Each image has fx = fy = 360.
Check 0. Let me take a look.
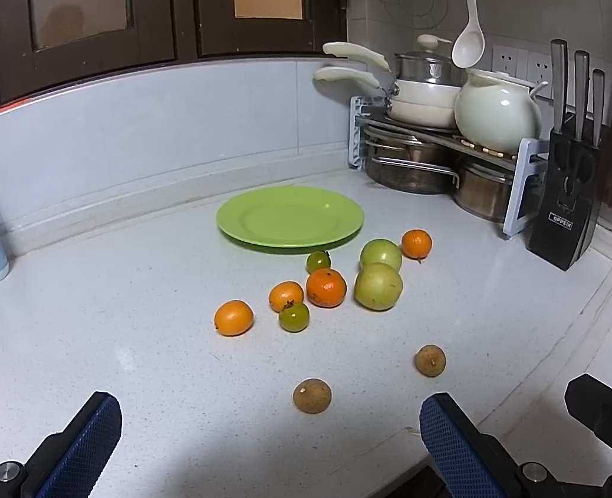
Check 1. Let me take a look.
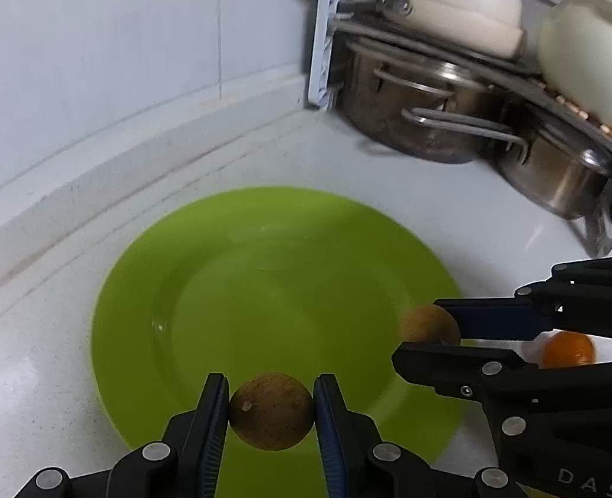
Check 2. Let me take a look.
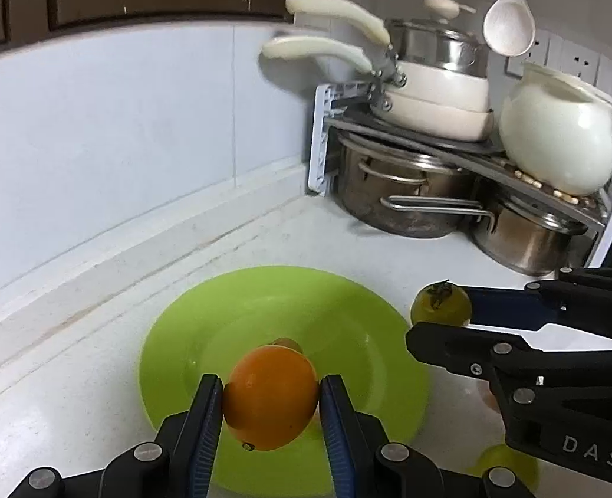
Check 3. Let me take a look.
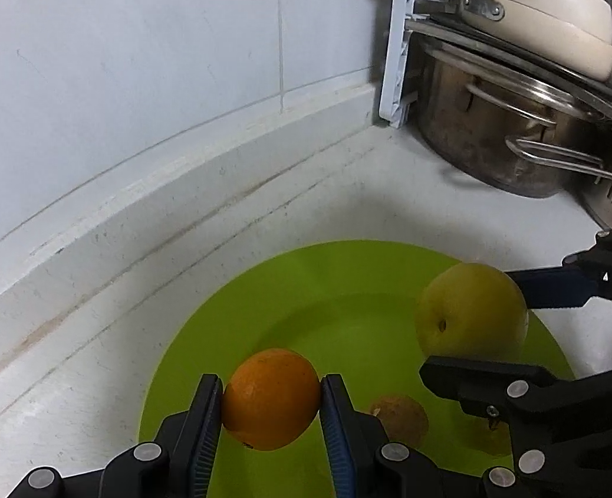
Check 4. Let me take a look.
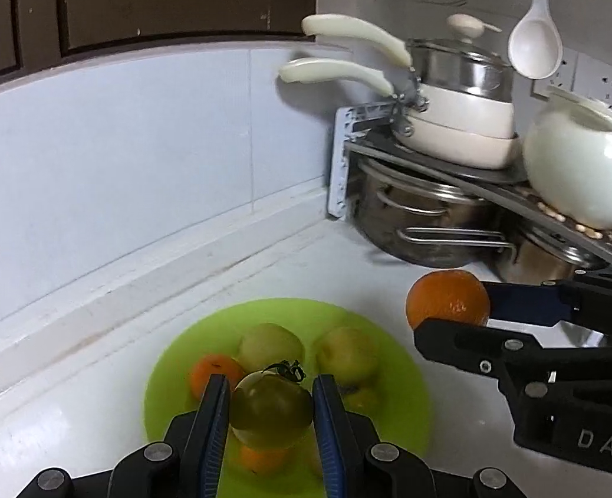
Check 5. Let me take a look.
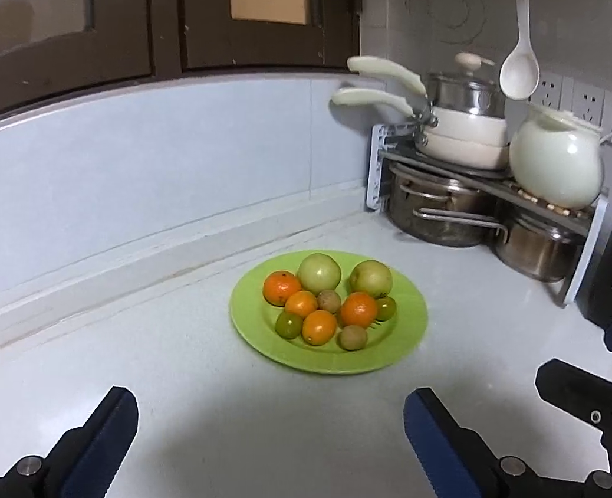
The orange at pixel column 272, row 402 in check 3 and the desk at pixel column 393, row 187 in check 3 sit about 23.6 cm from each other.
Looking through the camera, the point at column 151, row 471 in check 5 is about 22.2 cm away.
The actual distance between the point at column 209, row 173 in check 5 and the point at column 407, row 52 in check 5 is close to 45.6 cm.
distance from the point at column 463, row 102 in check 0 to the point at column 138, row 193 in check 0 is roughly 57.5 cm
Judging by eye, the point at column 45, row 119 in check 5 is 29.7 cm from the camera.
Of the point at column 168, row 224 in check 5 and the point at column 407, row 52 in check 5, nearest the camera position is the point at column 168, row 224 in check 5.
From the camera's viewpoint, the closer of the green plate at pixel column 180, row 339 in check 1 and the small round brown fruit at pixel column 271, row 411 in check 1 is the small round brown fruit.
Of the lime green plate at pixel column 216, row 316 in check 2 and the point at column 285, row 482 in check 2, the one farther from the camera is the lime green plate at pixel column 216, row 316 in check 2.
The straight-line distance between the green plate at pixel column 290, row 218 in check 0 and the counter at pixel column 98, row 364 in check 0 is 36.0 cm.
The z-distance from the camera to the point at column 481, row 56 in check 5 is 53.2 cm.
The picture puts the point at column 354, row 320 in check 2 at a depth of 31.5 cm.
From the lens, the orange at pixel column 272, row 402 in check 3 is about 9.7 cm away.
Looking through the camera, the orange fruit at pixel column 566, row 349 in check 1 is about 18.5 cm away.
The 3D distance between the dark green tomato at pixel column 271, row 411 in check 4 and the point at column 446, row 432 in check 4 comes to 21.6 cm.
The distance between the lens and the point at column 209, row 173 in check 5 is 46.7 cm.
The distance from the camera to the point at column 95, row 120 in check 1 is 23.7 cm.
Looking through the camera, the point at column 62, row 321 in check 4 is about 27.5 cm away.
